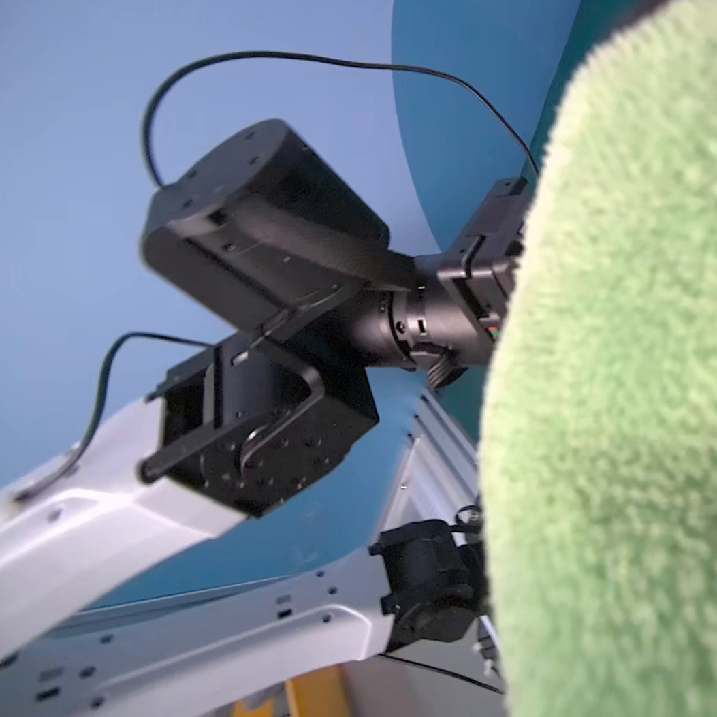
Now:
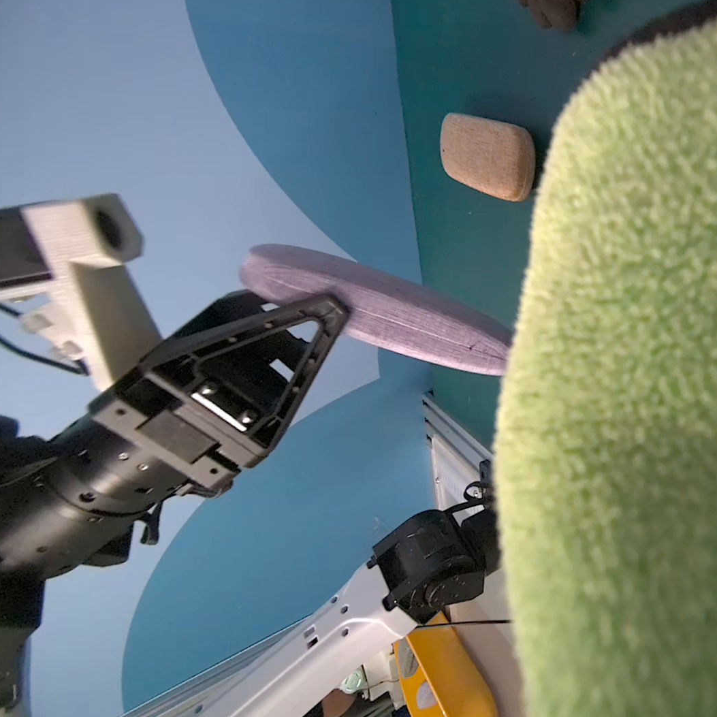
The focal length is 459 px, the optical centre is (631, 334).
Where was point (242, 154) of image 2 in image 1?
[381, 97]
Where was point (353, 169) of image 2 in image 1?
[469, 155]
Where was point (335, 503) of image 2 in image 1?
hidden
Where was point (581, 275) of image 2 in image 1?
moved
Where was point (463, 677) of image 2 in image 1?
out of view
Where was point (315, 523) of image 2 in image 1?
hidden
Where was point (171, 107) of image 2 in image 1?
[343, 29]
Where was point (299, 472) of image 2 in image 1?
hidden
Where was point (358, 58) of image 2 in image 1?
[518, 67]
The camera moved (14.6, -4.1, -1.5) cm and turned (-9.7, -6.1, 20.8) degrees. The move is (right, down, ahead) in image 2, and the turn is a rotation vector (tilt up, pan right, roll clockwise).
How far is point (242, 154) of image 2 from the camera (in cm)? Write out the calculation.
In image 1: (381, 97)
Lens distortion: small, but non-square pixels can throw off triangulation
Estimated depth ≈ 58.7 cm
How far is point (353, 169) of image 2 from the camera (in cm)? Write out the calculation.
In image 1: (469, 155)
Lens distortion: small, but non-square pixels can throw off triangulation
Estimated depth ≈ 66.8 cm
